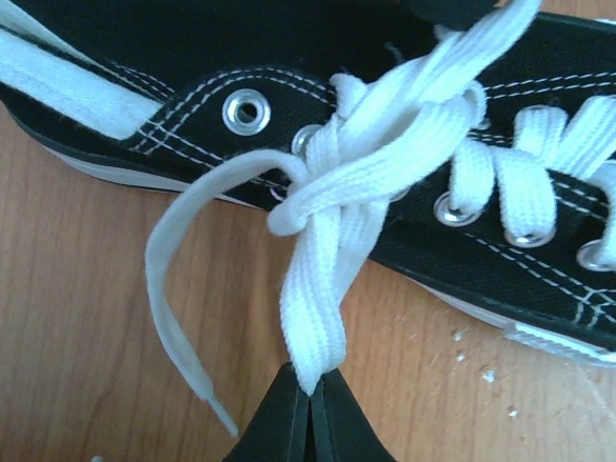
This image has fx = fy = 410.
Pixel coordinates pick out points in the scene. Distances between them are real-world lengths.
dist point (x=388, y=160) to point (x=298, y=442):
5.2 cm
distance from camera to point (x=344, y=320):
13.3 cm
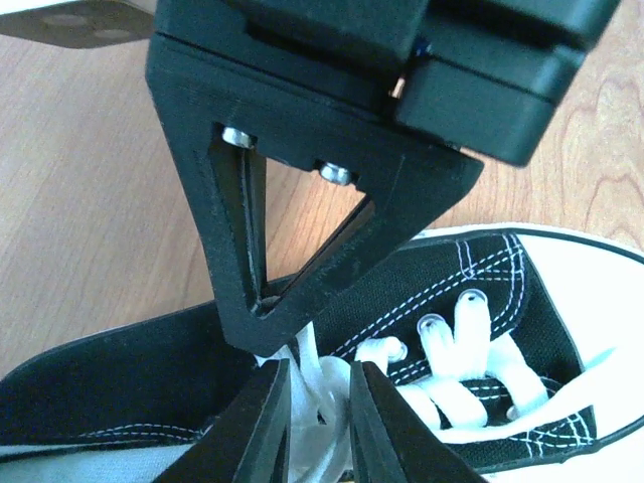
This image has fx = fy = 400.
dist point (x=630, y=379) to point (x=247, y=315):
12.2 cm
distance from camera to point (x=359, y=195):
19.1 cm
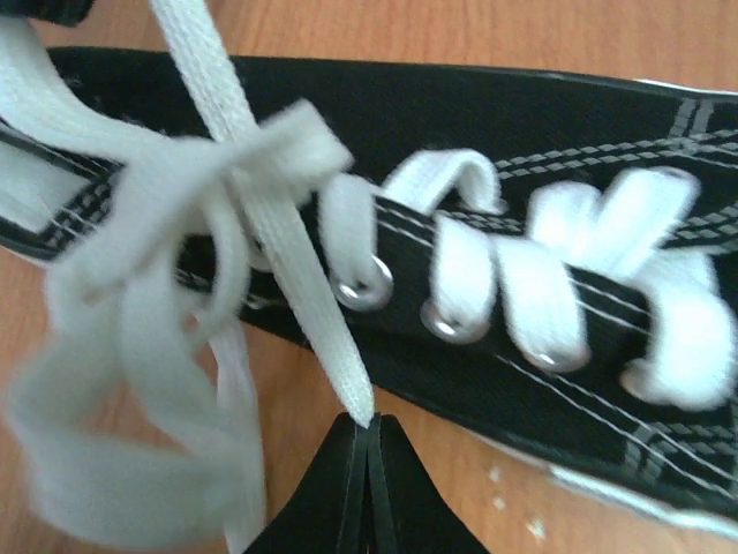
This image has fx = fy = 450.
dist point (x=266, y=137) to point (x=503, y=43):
10.2 cm
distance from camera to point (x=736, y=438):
6.7 cm
